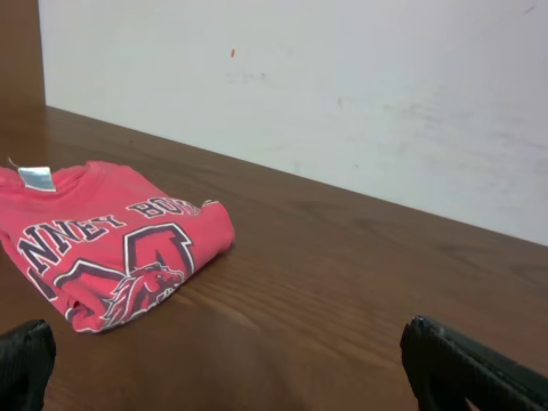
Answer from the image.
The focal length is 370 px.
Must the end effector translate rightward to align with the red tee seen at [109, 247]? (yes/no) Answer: no
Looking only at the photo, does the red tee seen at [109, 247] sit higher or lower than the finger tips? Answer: higher
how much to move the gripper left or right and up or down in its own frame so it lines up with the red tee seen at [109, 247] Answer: left: 10.9 cm and down: 10.8 cm
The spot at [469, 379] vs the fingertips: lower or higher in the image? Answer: lower
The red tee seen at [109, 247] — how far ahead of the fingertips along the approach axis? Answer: approx. 21.3 cm
